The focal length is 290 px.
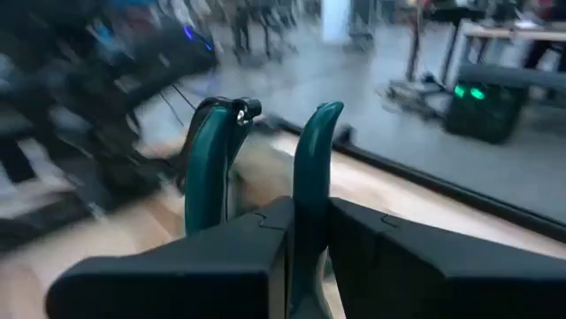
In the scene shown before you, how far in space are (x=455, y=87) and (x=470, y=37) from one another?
21.30 inches

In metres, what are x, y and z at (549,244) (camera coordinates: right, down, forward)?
(0.355, 0.111, 0.379)

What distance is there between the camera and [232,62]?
523.8cm

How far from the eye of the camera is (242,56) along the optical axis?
5381 mm

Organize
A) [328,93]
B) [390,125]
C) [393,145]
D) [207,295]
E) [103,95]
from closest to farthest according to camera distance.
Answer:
[207,295], [103,95], [393,145], [390,125], [328,93]

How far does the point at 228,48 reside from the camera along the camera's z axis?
17.307 feet

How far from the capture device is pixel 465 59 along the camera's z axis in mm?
2789

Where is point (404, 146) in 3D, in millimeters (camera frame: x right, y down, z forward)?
(1097, -125, 2586)

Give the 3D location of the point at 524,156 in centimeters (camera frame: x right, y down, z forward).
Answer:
(203.8, -3.5, 239.2)

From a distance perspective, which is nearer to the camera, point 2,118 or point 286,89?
point 2,118

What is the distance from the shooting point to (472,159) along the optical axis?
2360 millimetres

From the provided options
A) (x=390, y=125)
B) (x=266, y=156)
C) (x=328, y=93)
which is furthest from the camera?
(x=328, y=93)

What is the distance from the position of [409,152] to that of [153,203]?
241.7 cm

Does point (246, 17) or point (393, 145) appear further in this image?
point (246, 17)

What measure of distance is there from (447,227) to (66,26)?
1.840 feet

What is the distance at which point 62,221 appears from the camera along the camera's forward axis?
407mm

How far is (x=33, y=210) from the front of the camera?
0.433 metres

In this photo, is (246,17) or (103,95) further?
(246,17)

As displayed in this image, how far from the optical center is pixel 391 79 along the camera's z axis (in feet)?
12.827

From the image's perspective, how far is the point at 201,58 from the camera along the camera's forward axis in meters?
0.556

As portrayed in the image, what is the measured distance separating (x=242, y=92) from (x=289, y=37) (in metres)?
2.549

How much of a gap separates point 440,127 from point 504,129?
0.543 meters

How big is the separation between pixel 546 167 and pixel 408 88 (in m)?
1.704
